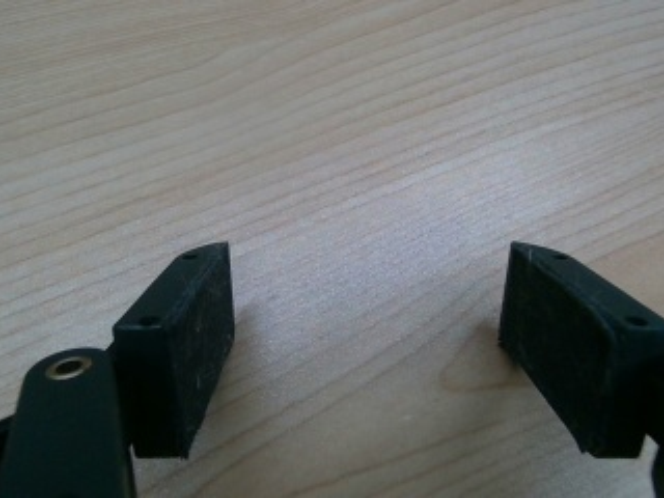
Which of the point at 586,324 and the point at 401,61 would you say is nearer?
the point at 586,324

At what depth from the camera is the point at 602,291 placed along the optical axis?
0.072 meters

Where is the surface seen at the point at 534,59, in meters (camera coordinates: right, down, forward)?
(0.071, -0.066, 0.157)

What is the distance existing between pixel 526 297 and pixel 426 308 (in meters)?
0.030

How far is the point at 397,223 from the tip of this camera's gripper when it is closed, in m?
0.020

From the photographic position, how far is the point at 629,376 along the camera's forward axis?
6.4 centimetres

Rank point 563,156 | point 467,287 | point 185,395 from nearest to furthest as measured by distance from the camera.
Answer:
point 185,395, point 467,287, point 563,156

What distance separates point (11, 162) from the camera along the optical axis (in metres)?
0.130

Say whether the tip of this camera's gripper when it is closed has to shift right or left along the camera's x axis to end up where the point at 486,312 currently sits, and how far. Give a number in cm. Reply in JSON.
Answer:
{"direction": "right", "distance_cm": 3.0}

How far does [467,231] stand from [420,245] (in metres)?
0.014

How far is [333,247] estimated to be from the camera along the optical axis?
11.9 cm

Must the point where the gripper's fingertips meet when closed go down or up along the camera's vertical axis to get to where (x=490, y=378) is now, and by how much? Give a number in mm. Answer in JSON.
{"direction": "down", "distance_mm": 23}

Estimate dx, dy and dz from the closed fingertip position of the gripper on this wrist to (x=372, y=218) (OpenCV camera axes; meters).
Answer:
(0.003, -0.015, 0.011)

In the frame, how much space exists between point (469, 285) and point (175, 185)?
3.36 inches

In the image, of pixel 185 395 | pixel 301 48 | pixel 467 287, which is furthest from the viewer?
pixel 301 48

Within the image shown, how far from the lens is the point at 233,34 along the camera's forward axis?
161mm

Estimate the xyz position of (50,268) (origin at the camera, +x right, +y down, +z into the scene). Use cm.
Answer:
(-7.3, 0.5, 11.4)

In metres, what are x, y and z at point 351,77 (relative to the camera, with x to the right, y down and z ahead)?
(0.007, -0.058, 0.151)

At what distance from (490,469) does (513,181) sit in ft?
0.255

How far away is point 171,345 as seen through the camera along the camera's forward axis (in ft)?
0.209

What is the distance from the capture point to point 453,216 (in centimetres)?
12.4

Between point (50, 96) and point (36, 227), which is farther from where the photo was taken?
point (50, 96)

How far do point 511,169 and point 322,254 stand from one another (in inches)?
2.46

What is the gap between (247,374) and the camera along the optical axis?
0.102m

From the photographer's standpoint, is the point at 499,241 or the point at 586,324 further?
the point at 499,241

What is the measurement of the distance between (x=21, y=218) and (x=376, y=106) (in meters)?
0.109

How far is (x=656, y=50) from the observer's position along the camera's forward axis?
0.160m
